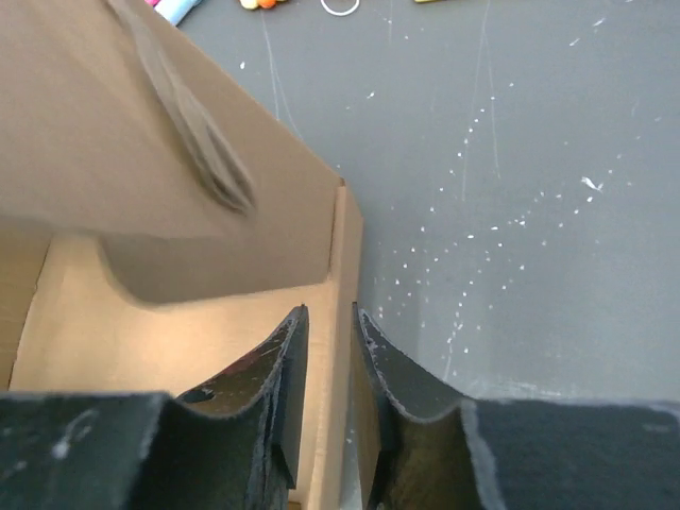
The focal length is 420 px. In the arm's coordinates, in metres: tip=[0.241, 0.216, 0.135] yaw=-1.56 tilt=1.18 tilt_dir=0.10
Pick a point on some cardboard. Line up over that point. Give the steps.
Cardboard: pixel (159, 318)
Going straight down, the gripper lands at: (374, 346)
Gap right in the picture ~ -0.153 m
Gap up in the picture ~ 0.022 m
Picture right, in the arm's axes = (cos(yaw), sin(yaw)) = (cos(-1.56), sin(-1.56)) = (0.011, -1.000)
Picture up, in the arm's axes = (-sin(yaw), cos(yaw)) = (1.000, 0.011)
Move = gap right * picture right + gap up * picture up = -0.153 * (0.011, -1.000) + 0.022 * (1.000, 0.011) = (0.020, 0.153) m
New position = tip + move = (0.241, 0.216) + (0.020, 0.153) = (0.261, 0.369) m
Length of the move = sqrt(0.020**2 + 0.153**2) = 0.154 m
Lined up to begin with (within 0.02 m)? 0.154 >= 0.02, so no
